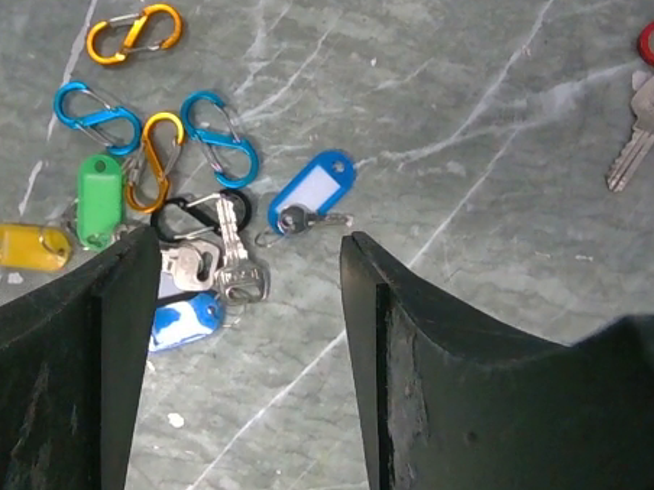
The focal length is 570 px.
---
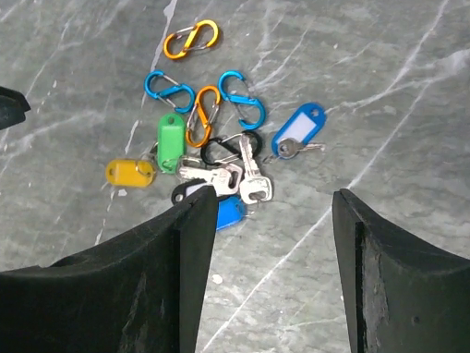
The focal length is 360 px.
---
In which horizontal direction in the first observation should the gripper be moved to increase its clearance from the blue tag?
right

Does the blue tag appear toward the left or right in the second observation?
right

